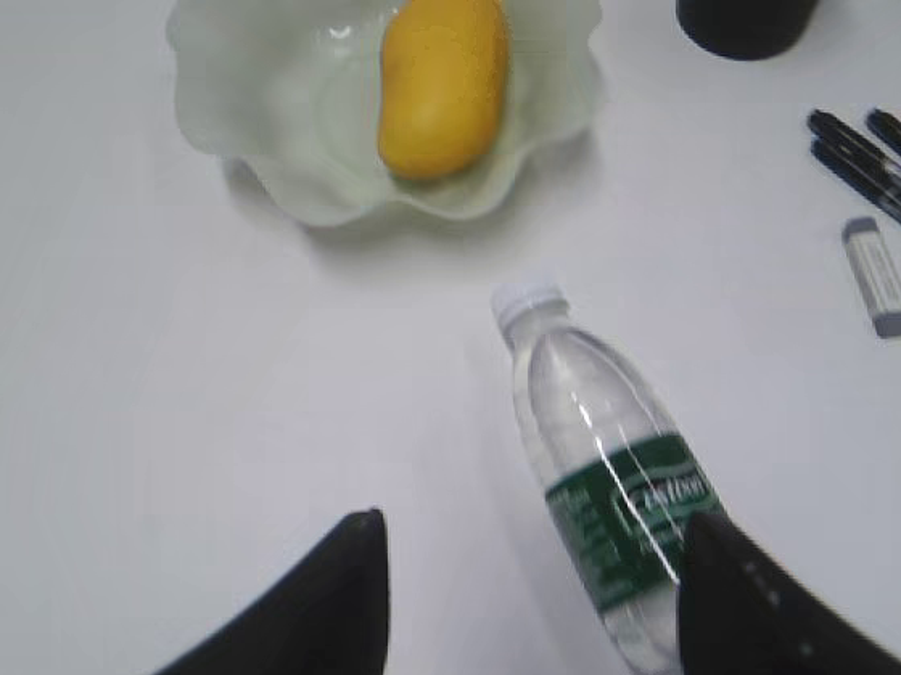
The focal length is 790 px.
### What distance is the pen holder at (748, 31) from the camera at?
A. 44.6 cm
B. 74.0 cm
A. 44.6 cm

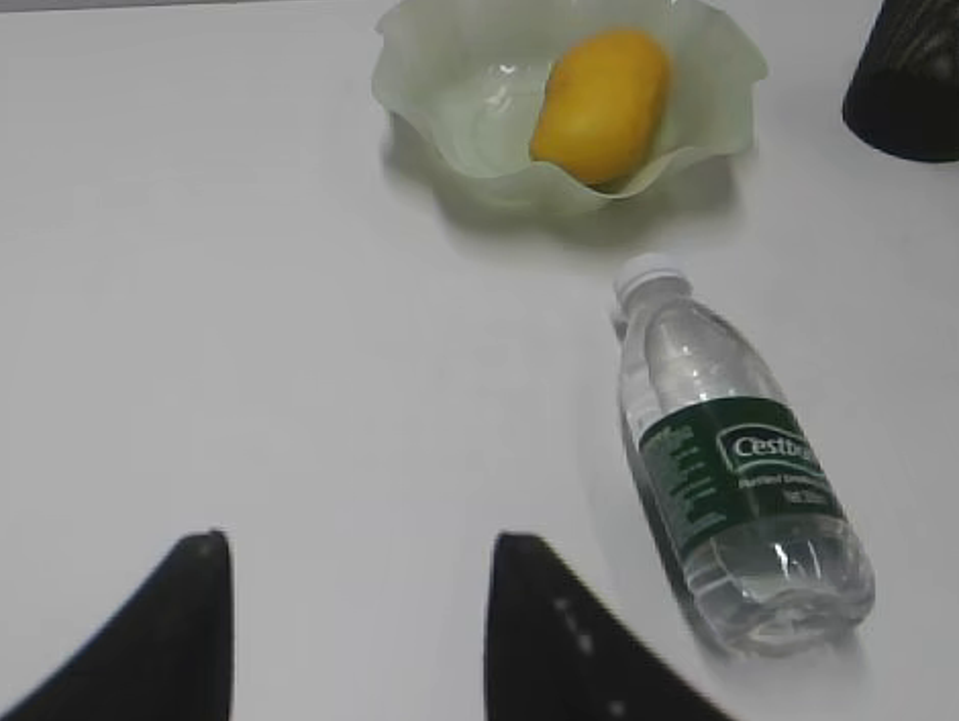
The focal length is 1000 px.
### What distance is the bottle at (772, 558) from the camera at?
A. 11.4 cm
B. 33.9 cm
C. 19.7 cm
B. 33.9 cm

